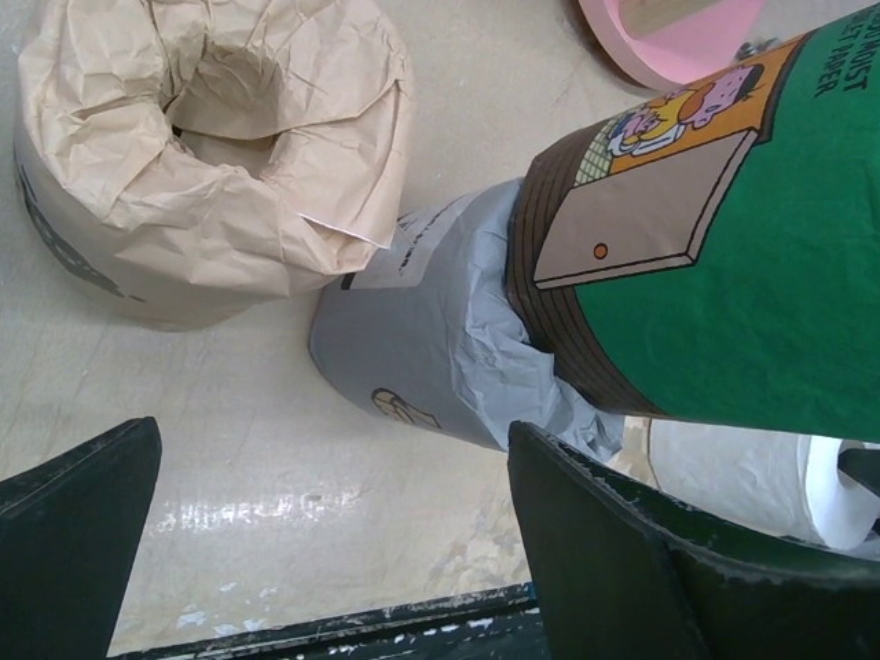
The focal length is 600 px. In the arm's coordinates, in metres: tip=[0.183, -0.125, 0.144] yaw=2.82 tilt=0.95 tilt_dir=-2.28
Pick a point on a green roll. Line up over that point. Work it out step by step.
Green roll: at (759, 275)
Where the gripper would land: (196, 388)
Offset right in the image ≈ 0.082 m
Offset up in the image ≈ 0.039 m
Image right, in the arm's axes = (cos(yaw), sin(yaw)) = (cos(2.82), sin(2.82)) = (-0.949, 0.316)
Image up, in the arm's axes = (-sin(yaw), cos(yaw)) = (-0.316, -0.949)
Move = offset right × image right + offset up × image up = 0.082 × (-0.949, 0.316) + 0.039 × (-0.316, -0.949) = (-0.090, -0.011) m
Target = tip + move = (0.183, -0.125) + (-0.090, -0.011) = (0.093, -0.136) m
Length of the move = √((-0.090)² + (-0.011)²) = 0.091 m
Lined up before the move (within 0.02 m)? 0.091 ≥ 0.02, so no
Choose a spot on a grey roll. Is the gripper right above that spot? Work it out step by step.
Grey roll: at (417, 344)
Where the gripper would land: (196, 388)
Offset right in the image ≈ 0.060 m
Offset up in the image ≈ 0.022 m
Image right, in the arm's axes = (cos(yaw), sin(yaw)) = (cos(2.82), sin(2.82)) = (-0.949, 0.316)
Image up, in the arm's axes = (-sin(yaw), cos(yaw)) = (-0.316, -0.949)
Move = offset right × image right + offset up × image up = 0.060 × (-0.949, 0.316) + 0.022 × (-0.316, -0.949) = (-0.064, -0.002) m
Target = tip + move = (0.183, -0.125) + (-0.064, -0.002) = (0.119, -0.127) m
Length of the move = √((-0.064)² + (-0.002)²) = 0.064 m
Lined up (within 0.02 m)? 0.064 ≥ 0.02, so no
